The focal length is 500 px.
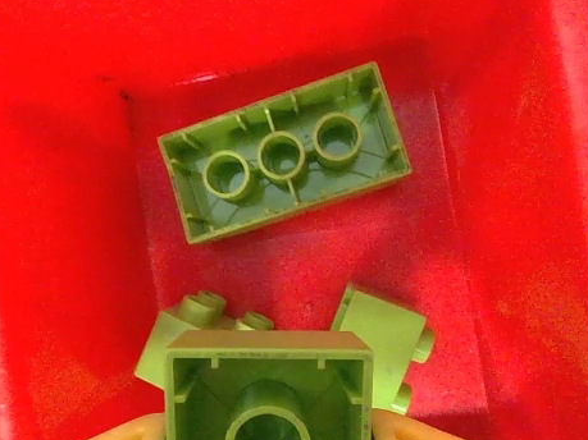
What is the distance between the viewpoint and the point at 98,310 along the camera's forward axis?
0.122 meters

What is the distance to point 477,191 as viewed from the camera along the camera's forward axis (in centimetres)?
13.3

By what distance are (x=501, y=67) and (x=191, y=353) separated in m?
0.083

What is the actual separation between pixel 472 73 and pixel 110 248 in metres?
0.103

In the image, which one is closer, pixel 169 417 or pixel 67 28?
pixel 169 417

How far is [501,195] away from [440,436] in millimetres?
60

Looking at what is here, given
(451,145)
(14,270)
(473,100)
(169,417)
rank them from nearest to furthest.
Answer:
(169,417) → (14,270) → (473,100) → (451,145)

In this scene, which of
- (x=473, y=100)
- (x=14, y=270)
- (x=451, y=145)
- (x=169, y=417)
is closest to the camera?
(x=169, y=417)

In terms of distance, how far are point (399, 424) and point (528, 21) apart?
0.239 ft

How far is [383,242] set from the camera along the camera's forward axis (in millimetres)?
156

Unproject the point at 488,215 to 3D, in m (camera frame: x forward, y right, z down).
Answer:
(0.127, 0.048, -0.001)

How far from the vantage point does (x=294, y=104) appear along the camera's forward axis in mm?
138

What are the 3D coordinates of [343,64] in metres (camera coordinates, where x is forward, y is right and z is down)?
(0.158, 0.015, -0.048)

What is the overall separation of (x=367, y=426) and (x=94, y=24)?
103 millimetres

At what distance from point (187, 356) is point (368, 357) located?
0.089ft

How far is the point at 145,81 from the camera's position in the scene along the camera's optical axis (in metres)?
0.155

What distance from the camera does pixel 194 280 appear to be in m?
0.160

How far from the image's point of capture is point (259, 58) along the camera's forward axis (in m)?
0.153

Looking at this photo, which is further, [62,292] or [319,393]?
[62,292]

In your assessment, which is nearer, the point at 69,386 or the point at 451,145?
the point at 69,386

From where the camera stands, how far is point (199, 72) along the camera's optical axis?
0.514 feet

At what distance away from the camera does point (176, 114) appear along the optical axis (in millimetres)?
163

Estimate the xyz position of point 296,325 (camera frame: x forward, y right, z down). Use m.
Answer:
(0.156, 0.001, 0.033)
